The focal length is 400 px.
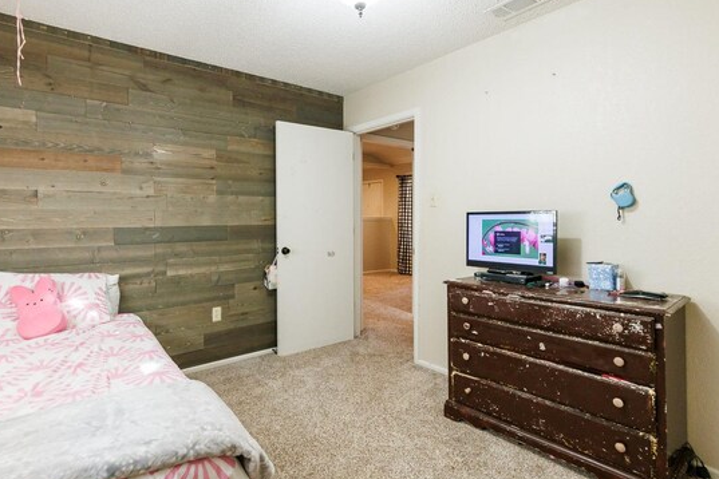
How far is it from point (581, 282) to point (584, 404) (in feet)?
2.24

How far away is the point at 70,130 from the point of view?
2563mm

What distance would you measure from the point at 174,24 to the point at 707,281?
329 centimetres

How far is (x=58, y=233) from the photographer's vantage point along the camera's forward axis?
255cm

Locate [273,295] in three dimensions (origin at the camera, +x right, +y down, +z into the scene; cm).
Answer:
(-79, 50, 363)

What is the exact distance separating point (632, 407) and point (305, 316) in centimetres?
251

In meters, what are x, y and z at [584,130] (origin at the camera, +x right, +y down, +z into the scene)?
(1.30, -0.64, 2.34)

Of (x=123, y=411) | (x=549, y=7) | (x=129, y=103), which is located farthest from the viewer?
(x=129, y=103)

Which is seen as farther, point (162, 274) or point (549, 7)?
point (162, 274)

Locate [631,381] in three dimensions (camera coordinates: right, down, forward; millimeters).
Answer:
(1177, 616, 1794)

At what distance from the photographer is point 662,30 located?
2.03 metres

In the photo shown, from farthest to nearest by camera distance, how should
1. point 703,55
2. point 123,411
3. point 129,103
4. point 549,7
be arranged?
1. point 129,103
2. point 549,7
3. point 703,55
4. point 123,411

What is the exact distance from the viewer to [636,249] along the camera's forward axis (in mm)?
2162

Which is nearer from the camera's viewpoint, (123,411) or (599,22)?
(123,411)

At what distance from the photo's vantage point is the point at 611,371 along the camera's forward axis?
6.04ft

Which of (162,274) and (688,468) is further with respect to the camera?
(162,274)

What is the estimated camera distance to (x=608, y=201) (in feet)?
7.39

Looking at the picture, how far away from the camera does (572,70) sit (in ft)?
7.77

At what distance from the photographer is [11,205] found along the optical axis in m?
2.39

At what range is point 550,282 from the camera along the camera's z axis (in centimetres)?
238

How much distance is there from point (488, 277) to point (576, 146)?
93cm

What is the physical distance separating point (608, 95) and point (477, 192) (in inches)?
38.1

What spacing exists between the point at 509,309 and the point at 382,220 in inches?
264
